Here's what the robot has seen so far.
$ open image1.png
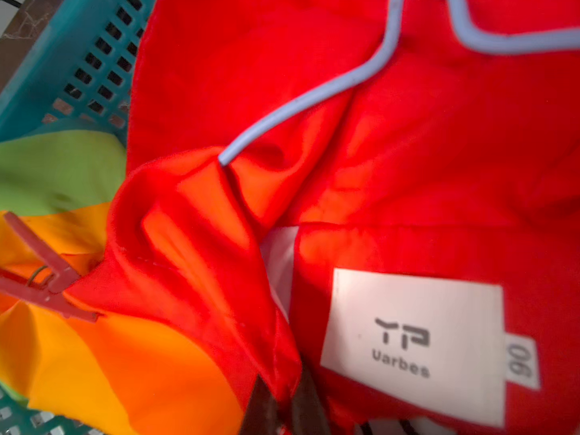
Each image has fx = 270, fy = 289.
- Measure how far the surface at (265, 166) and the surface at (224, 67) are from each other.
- About 7.1 cm
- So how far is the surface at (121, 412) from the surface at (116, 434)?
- About 1.1 cm
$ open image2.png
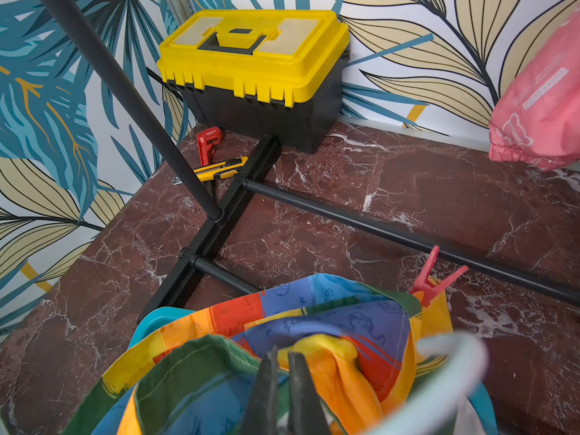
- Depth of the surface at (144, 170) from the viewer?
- About 65.8 cm
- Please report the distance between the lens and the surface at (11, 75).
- About 41.0 cm
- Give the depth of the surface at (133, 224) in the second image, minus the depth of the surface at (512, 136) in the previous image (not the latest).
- 46.5 cm
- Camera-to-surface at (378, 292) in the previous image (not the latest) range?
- About 8.3 cm
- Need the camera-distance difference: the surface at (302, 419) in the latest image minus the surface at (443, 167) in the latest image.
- About -39.7 cm
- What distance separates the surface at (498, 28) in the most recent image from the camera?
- About 37.6 cm
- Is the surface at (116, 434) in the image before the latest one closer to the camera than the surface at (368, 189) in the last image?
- Yes
